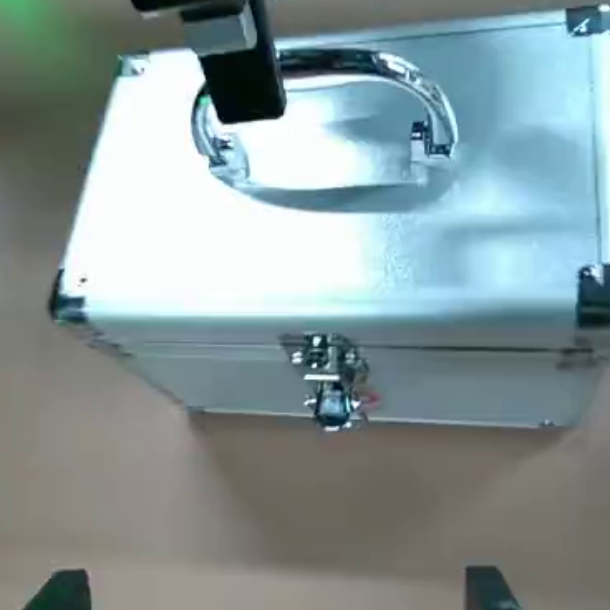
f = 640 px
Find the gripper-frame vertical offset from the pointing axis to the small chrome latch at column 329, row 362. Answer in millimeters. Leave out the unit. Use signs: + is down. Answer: -34
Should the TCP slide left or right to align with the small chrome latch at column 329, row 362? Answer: right
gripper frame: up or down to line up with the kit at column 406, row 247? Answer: up
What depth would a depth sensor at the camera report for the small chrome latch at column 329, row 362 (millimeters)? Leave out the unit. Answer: 280
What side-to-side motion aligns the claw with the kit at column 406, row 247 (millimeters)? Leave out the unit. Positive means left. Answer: -44
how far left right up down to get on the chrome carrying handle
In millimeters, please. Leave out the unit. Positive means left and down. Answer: [-56, -128]
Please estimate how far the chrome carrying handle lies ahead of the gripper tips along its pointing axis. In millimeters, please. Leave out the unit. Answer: 118
